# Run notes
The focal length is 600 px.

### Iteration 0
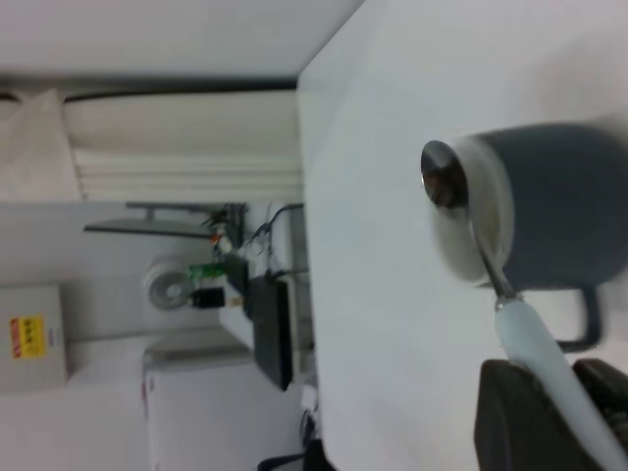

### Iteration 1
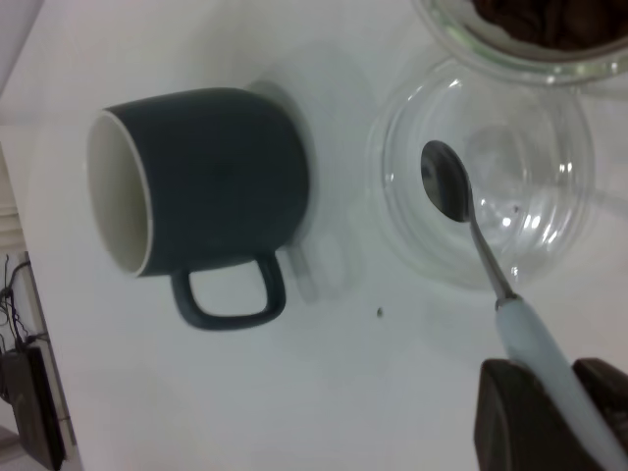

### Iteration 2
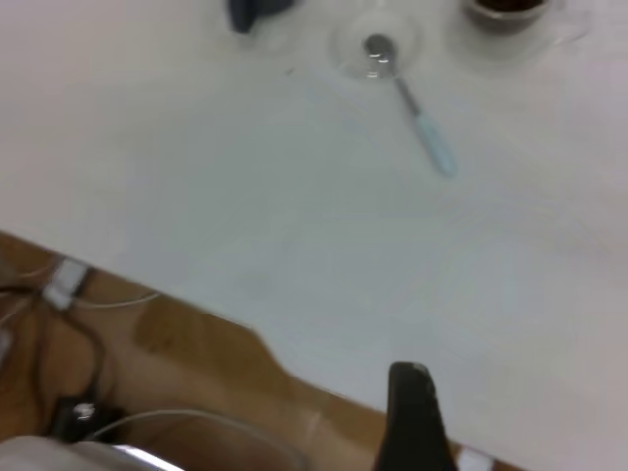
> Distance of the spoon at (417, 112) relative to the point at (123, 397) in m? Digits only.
1.1
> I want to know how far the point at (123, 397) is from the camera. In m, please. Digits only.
1.4
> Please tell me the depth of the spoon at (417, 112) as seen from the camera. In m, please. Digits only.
0.5
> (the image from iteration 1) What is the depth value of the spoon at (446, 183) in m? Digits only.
0.2
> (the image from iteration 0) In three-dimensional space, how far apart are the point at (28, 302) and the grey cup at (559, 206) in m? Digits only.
2.6
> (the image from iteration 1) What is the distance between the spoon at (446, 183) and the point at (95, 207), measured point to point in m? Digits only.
0.2
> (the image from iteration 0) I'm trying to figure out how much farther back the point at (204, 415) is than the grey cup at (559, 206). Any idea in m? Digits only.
2.4
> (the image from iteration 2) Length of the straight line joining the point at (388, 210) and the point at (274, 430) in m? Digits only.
1.0
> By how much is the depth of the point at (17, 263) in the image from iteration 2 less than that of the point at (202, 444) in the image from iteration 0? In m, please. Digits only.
1.1
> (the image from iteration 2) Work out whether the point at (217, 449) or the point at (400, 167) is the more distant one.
point at (217, 449)
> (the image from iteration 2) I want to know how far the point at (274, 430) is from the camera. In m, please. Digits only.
1.4
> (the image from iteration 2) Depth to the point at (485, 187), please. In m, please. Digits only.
0.5
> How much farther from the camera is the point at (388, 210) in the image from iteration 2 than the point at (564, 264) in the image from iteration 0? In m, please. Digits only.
0.2
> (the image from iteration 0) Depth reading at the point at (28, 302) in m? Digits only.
2.6
